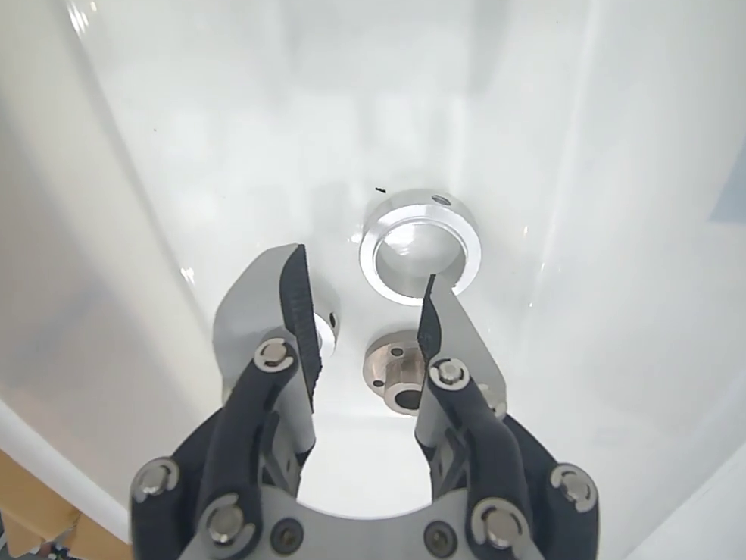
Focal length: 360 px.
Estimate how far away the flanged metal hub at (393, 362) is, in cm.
19.4
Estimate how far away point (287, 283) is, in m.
0.105
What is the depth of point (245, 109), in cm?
13.3
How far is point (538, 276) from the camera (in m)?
0.165
